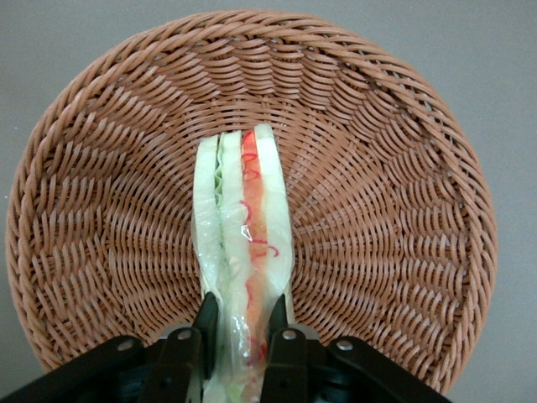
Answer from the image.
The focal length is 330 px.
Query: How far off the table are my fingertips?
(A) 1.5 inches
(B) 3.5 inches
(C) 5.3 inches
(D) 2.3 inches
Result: (B)
